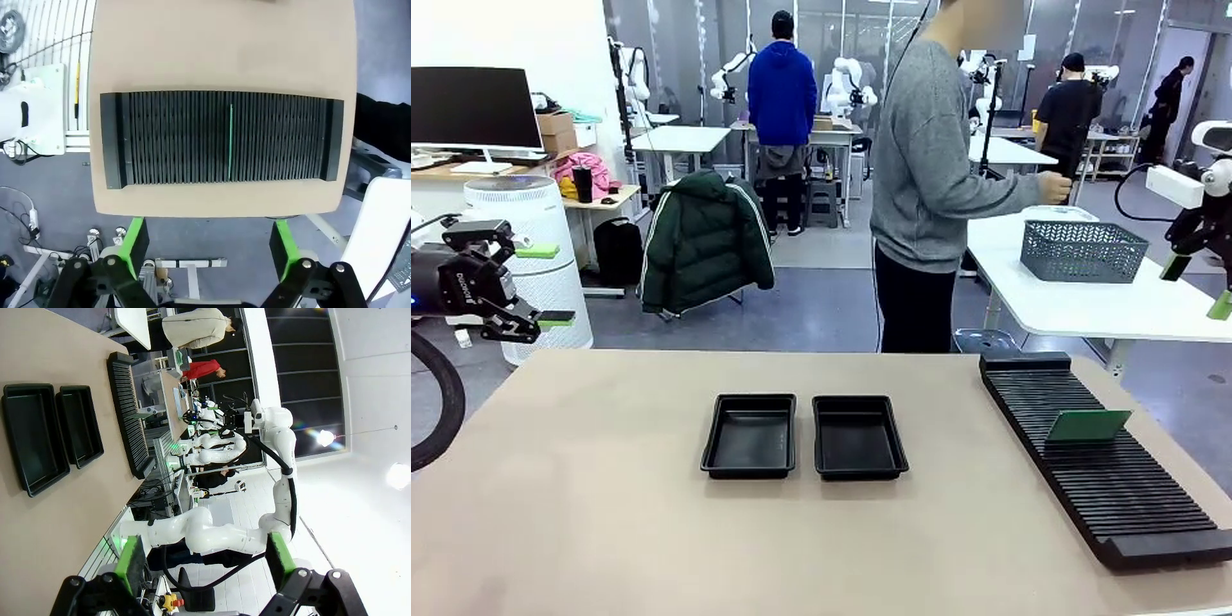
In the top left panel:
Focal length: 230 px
The real-world width of the rack at (173,138) is close to 0.176 m.
From the viewpoint of this photo, the BCB at (230,141) is 0.436 m away.
The vector from the rack at (173,138) to the BCB at (230,141) has a length of 0.107 m.
